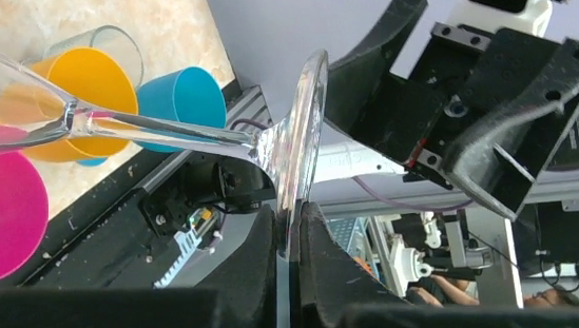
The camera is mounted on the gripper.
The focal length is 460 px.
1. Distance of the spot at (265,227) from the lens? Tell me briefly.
The spot at (265,227) is at a depth of 11.8 cm.
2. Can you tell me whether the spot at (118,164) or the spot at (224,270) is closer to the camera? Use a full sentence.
Of the spot at (224,270) and the spot at (118,164), the one nearer the lens is the spot at (224,270).
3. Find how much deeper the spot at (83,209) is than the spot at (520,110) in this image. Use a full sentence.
The depth gap between the spot at (520,110) and the farther spot at (83,209) is 31.1 cm.
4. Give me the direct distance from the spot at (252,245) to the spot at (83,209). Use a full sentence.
A straight line from the spot at (252,245) to the spot at (83,209) would be 47.9 cm long.
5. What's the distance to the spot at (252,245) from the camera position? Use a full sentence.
The camera is separated from the spot at (252,245) by 10.5 cm.
